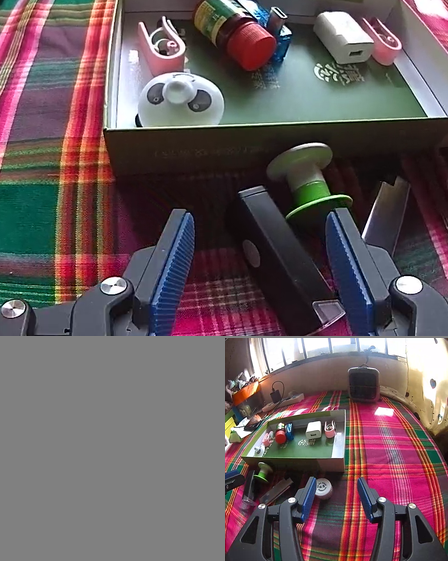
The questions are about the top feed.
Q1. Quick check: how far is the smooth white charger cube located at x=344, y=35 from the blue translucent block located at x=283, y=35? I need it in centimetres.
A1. Around 5 centimetres.

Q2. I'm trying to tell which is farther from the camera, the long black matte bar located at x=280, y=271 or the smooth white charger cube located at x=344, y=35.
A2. The farther one is the smooth white charger cube.

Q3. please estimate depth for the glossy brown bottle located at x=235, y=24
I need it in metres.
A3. That's 0.21 metres.

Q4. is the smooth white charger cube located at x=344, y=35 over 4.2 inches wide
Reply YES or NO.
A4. NO

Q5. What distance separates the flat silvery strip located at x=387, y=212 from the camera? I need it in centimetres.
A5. The depth is 17 centimetres.

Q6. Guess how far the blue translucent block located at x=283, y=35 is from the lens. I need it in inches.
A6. Looks like 9 inches.

